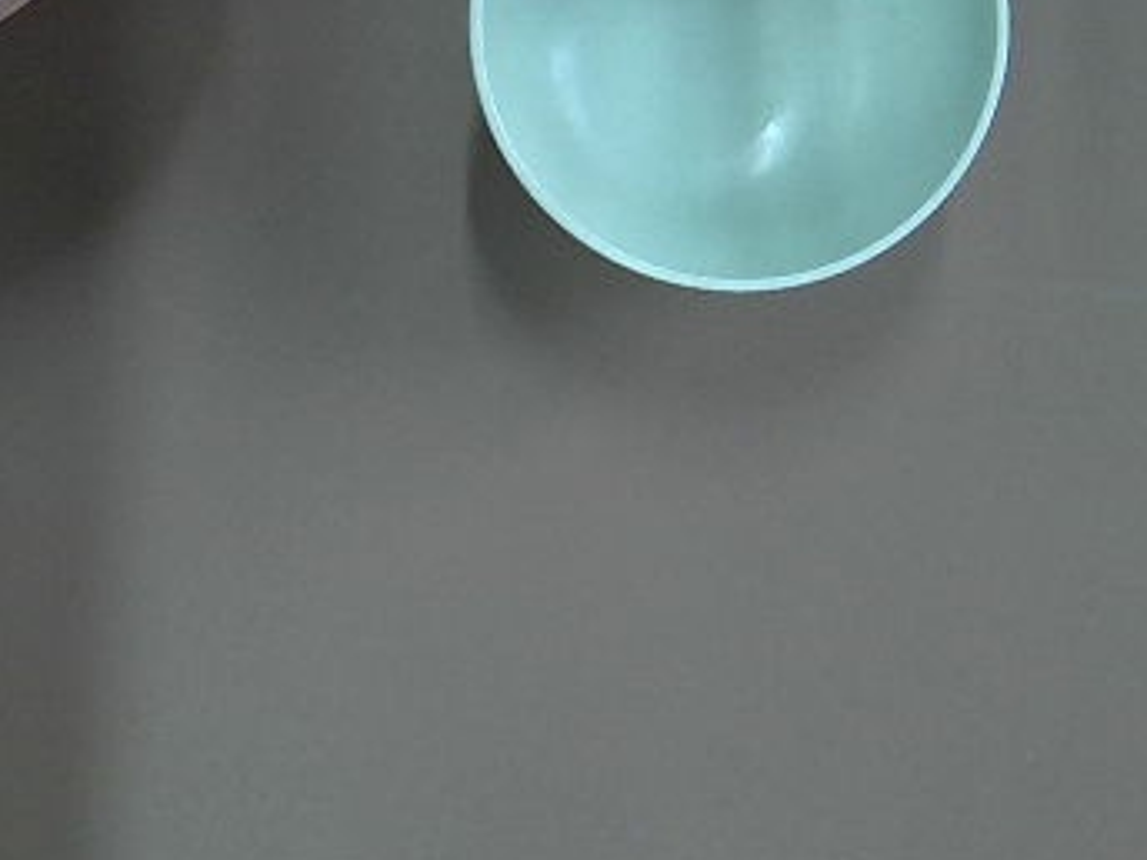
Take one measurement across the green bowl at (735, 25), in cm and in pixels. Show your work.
True size ≈ 13.6 cm
Edge pixels: (468, 23), (1011, 23)
Apparent size = 1011 − 468 = 543 px
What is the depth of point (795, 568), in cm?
44.0
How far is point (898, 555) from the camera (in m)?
0.441
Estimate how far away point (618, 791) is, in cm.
43.8
